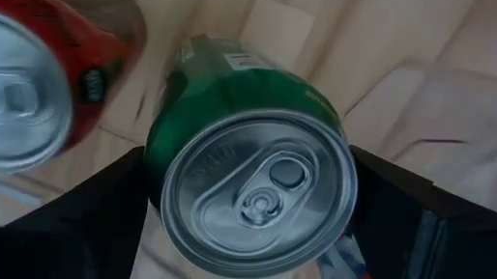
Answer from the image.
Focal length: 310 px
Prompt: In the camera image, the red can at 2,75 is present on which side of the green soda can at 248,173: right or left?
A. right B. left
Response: B.

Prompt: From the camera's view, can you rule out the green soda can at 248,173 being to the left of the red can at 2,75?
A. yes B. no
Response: A.

